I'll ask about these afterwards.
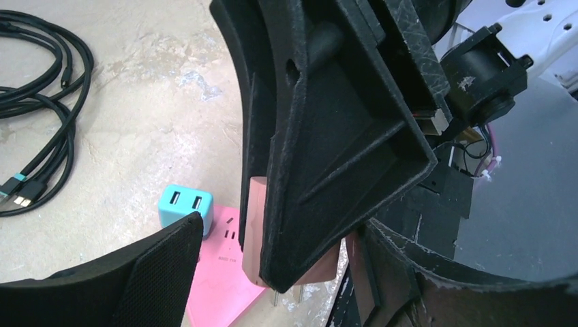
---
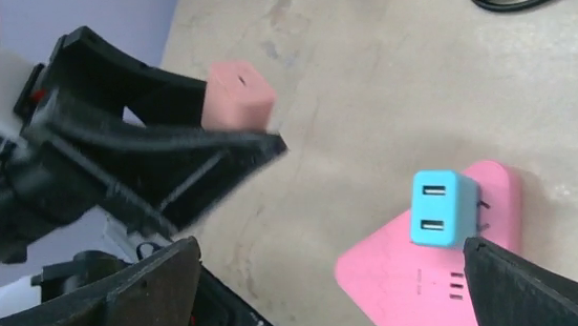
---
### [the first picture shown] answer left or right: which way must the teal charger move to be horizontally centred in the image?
Right

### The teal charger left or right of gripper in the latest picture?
Right

